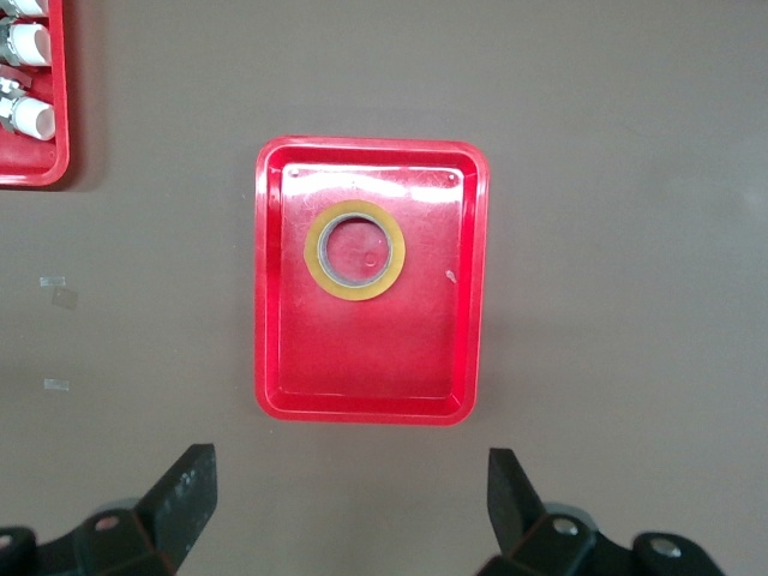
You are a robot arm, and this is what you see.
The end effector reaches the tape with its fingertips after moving 69mm to the left, 61mm up and 364mm forward.
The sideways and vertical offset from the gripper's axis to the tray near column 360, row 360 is 18mm to the left and 76mm down.
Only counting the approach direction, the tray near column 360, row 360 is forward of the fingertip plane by 409mm.
